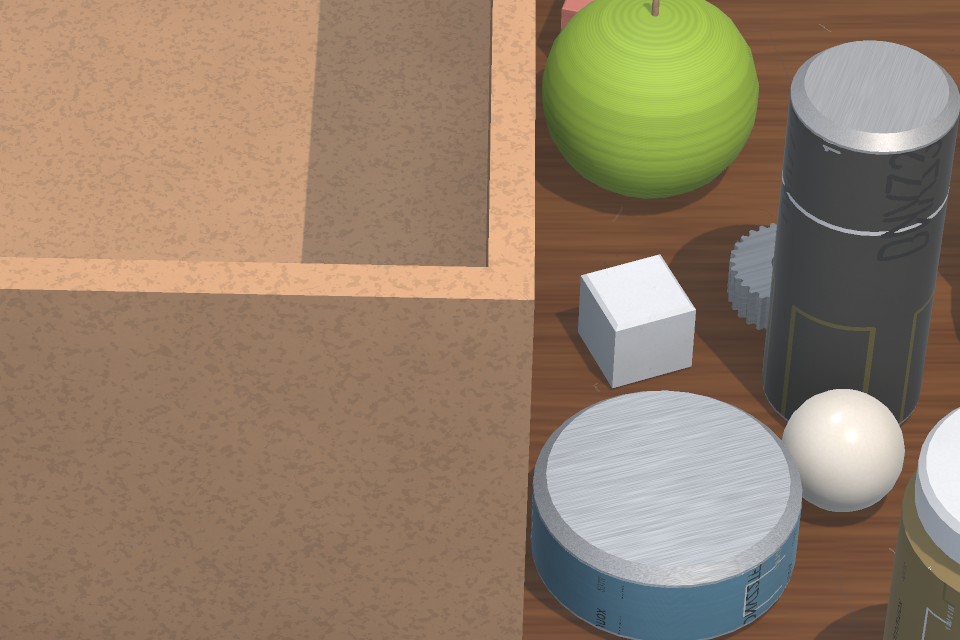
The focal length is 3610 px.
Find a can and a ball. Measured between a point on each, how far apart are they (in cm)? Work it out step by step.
Can: at (859, 225), depth ≈ 112.7 cm
Ball: at (845, 449), depth ≈ 114.7 cm
Gap across the image ≈ 7.1 cm
Depth gap = 114.7 − 112.7 = 2.0 cm
Total distance = √(gap across the image² + depth gap²) = √(7.1² + 2.0²) = 7.4 cm
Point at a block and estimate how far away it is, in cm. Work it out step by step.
Location: (636, 321)
Edges: (621, 265), (652, 376)
Apparent size = √((652 − 621)² + (376 − 265)²) = 115 px
True size ≈ 3.9 cm
Depth = focal length × true size ÷ apparent size = 3610 × 3.9 ÷ 115 = 122.4 cm
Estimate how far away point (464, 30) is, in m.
1.346
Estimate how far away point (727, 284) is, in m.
1.252
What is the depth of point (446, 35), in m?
1.344
